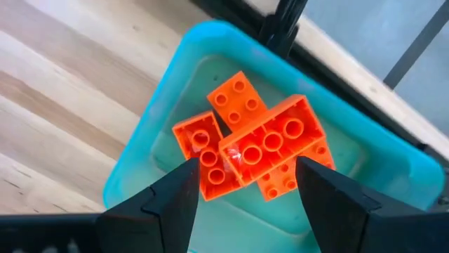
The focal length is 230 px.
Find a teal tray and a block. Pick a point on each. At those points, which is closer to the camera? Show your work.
Teal tray: pixel (243, 224), depth ≈ 21.6 cm
Block: pixel (269, 141), depth ≈ 15.6 cm
Comparison: 15.6 < 21.6
Closer: block
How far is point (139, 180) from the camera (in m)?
0.198
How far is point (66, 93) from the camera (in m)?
0.180
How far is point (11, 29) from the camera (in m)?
0.167
